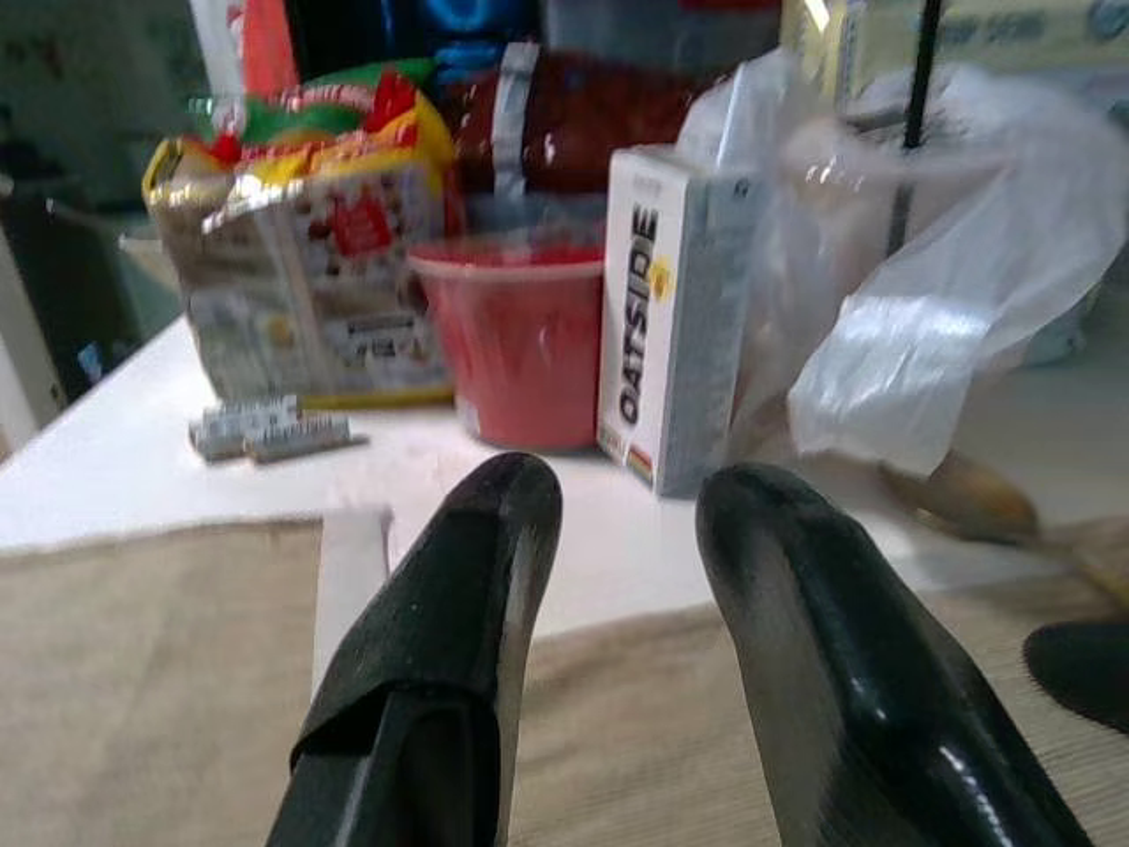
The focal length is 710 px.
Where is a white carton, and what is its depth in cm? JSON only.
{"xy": [680, 216], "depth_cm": 22.0}
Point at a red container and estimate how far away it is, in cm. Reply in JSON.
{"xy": [515, 299], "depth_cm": 27.6}
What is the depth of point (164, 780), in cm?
15.9
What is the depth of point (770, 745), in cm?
8.4
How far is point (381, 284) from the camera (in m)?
0.343
